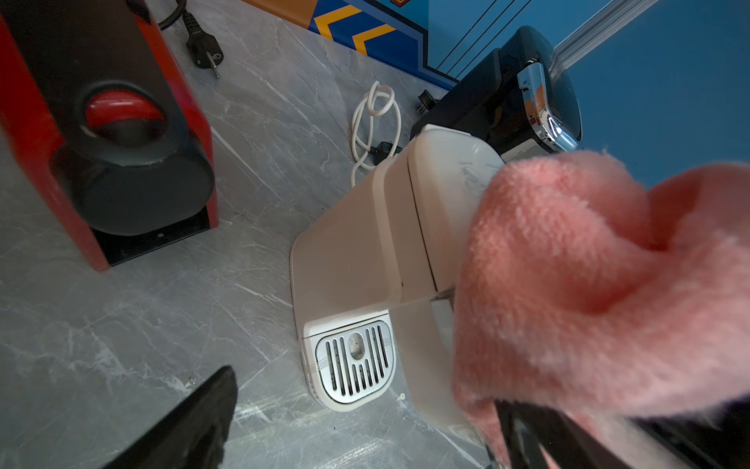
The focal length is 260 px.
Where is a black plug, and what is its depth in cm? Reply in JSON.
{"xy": [204, 49], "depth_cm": 32.5}
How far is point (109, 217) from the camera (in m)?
0.13
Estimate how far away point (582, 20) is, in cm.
60.0
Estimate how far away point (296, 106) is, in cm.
41.0
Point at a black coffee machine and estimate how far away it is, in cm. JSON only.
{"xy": [514, 108], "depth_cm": 35.3}
